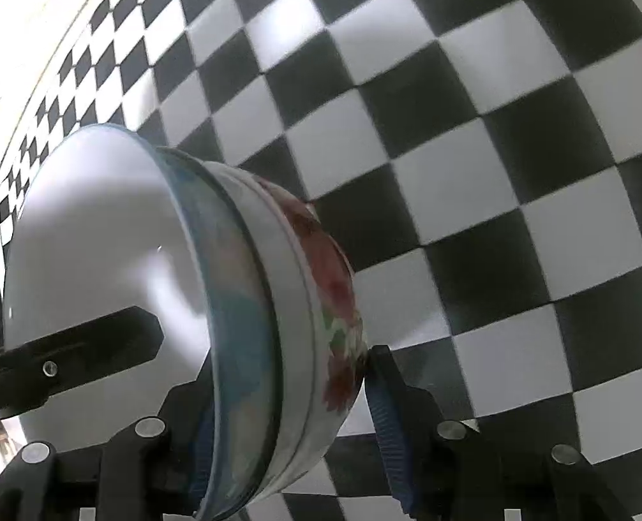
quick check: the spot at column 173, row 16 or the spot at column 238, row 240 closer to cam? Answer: spot at column 238, row 240
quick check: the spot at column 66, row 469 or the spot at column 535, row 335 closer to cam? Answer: spot at column 66, row 469
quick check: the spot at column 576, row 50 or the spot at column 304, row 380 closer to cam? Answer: spot at column 304, row 380
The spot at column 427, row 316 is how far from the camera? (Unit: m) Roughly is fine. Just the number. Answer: 0.17
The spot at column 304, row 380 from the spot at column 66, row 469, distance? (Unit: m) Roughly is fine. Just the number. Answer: 0.06
